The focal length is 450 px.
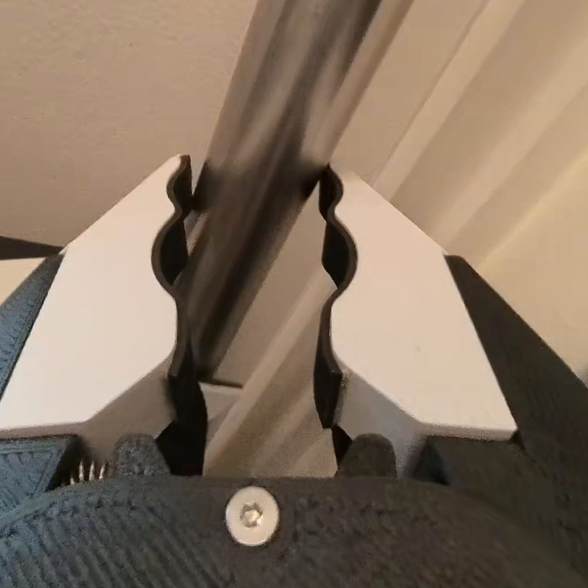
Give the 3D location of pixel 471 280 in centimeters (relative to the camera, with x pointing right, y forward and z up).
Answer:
(3.4, 9.1, 0.4)

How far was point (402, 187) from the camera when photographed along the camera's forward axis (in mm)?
161

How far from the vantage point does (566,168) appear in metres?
0.11

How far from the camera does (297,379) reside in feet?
0.71

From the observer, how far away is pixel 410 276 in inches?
3.60

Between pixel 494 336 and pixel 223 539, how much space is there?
5.3 cm

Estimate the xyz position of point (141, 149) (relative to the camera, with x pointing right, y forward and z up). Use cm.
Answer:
(-6.1, 17.0, 5.9)

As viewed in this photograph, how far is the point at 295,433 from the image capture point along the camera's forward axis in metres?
0.21

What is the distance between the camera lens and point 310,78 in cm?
8.5

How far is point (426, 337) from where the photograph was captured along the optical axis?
81 mm

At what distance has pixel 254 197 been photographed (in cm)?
10.6

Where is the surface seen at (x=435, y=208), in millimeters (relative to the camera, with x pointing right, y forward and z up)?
(45, 146, 29)

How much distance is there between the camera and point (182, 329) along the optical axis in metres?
0.08

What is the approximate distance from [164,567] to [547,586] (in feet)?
0.12
